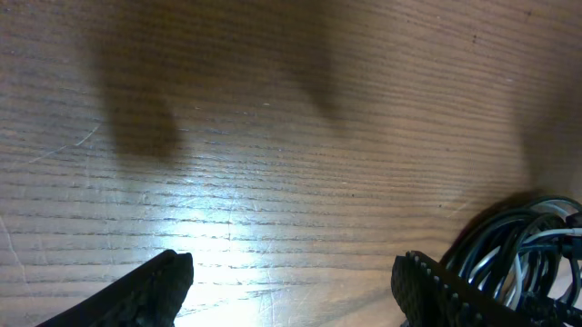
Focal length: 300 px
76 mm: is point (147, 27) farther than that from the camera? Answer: yes
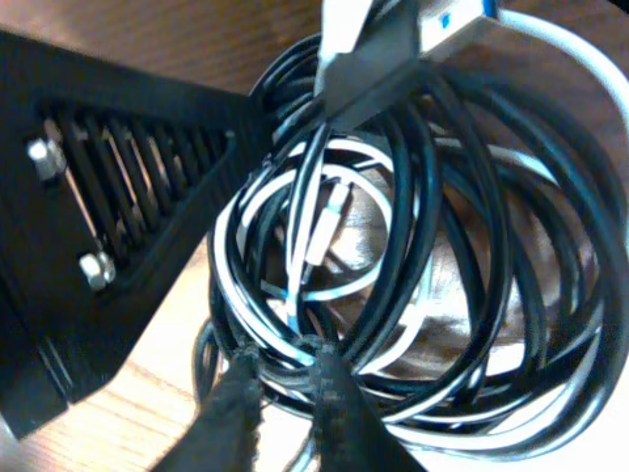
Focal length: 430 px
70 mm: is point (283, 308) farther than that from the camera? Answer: yes
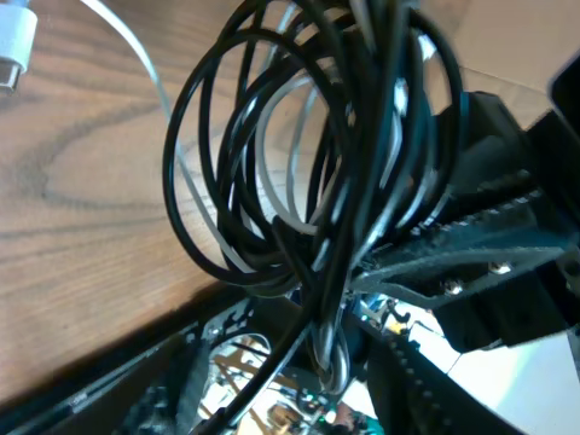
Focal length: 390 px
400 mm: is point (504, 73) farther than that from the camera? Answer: yes
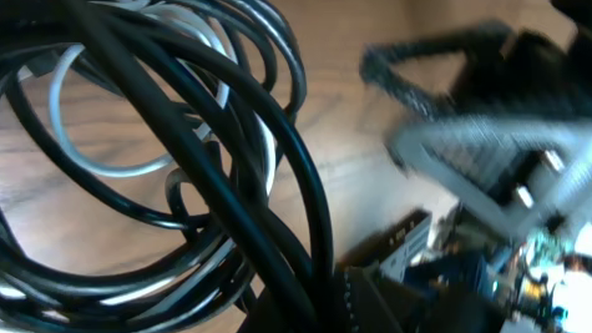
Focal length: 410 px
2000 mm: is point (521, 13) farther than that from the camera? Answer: no
